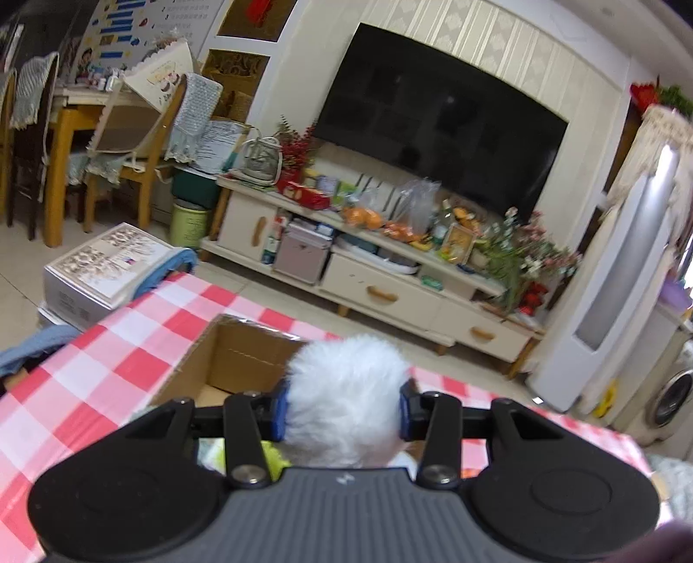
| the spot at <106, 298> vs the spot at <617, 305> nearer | The spot at <106, 298> |
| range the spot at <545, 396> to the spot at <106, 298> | 182 cm |
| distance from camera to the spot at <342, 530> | 5 cm |
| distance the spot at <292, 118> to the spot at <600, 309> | 181 cm |
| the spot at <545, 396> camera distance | 142 cm |
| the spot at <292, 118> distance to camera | 143 cm |
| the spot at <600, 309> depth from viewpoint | 123 cm |
